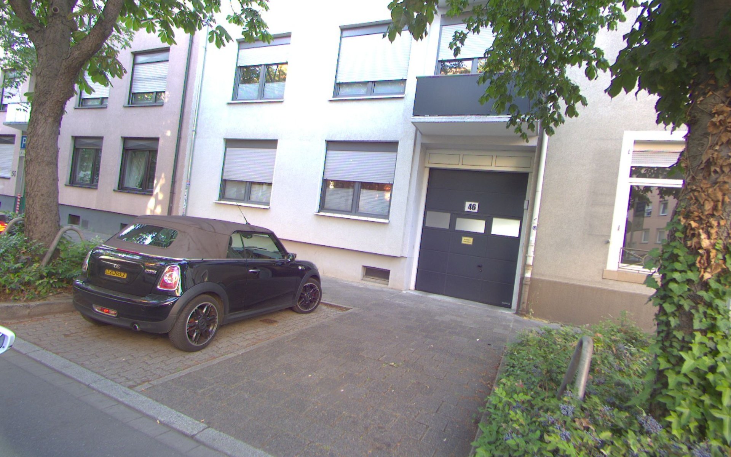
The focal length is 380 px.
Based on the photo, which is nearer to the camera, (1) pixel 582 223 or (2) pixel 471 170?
(1) pixel 582 223

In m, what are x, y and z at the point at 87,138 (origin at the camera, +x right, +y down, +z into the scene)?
(-11.07, -3.81, 14.88)

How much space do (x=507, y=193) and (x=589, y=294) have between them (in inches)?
107

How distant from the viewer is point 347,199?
1000 cm

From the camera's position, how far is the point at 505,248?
8.75 meters

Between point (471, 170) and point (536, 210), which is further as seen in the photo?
point (471, 170)

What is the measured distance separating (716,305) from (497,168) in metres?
6.96

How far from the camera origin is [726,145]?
7.02 feet

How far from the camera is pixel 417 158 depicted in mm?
9090

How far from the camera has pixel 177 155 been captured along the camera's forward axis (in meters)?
12.3

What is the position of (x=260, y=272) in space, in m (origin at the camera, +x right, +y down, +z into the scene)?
(-1.46, 0.45, 5.13)

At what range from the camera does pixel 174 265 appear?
3.96 metres

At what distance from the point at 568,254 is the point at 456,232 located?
2521mm

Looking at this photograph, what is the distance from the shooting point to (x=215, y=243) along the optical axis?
14.9 feet

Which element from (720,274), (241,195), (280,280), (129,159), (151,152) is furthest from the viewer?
(129,159)

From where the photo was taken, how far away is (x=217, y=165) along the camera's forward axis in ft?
38.4

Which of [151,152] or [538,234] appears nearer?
[538,234]

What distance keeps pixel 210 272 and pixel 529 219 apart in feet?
21.2

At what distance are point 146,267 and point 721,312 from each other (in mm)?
4635

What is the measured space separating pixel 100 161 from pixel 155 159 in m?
3.65

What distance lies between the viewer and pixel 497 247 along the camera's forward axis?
8.82 m

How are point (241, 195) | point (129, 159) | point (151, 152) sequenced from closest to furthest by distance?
point (241, 195)
point (151, 152)
point (129, 159)

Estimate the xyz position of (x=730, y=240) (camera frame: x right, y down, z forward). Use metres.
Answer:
(2.06, 0.01, 2.13)
